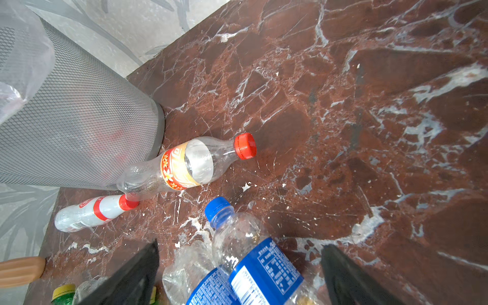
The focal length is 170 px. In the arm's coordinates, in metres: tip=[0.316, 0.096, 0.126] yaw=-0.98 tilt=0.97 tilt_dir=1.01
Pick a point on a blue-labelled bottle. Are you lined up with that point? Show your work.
Blue-labelled bottle: at (265, 277)
Spot straight below the gripper: (290, 239)
Gap right in the image ~ -0.009 m
Gap up in the image ~ -0.024 m
Image right, in the arm's axes = (cos(yaw), sin(yaw)) = (cos(-0.98), sin(-0.98)) = (0.557, -0.830)
Image up, in the arm's axes = (-sin(yaw), cos(yaw)) = (0.830, 0.557)
Move = gap right * image right + gap up * image up = -0.009 * (0.557, -0.830) + (-0.024) * (0.830, 0.557) = (-0.025, -0.006) m
Target = tip + move = (0.316, 0.096) + (-0.025, -0.006) = (0.291, 0.090) m
Distance to move = sqrt((-0.025)**2 + (-0.006)**2) = 0.026 m
Lined up (within 0.02 m)? 0.026 >= 0.02, so no
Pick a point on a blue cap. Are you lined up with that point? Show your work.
Blue cap: at (219, 202)
Spot straight below the gripper: (290, 239)
Gap right in the image ~ -0.066 m
Gap up in the image ~ 0.037 m
Image right, in the arm's axes = (cos(yaw), sin(yaw)) = (cos(-0.98), sin(-0.98)) = (0.557, -0.830)
Image up, in the arm's axes = (-sin(yaw), cos(yaw)) = (0.830, 0.557)
Move = gap right * image right + gap up * image up = -0.066 * (0.557, -0.830) + 0.037 * (0.830, 0.557) = (-0.006, 0.075) m
Target = tip + move = (0.316, 0.096) + (-0.006, 0.075) = (0.310, 0.171) m
Distance to move = sqrt((-0.006)**2 + 0.075**2) = 0.075 m
Lined up (within 0.02 m)? 0.075 >= 0.02, so no
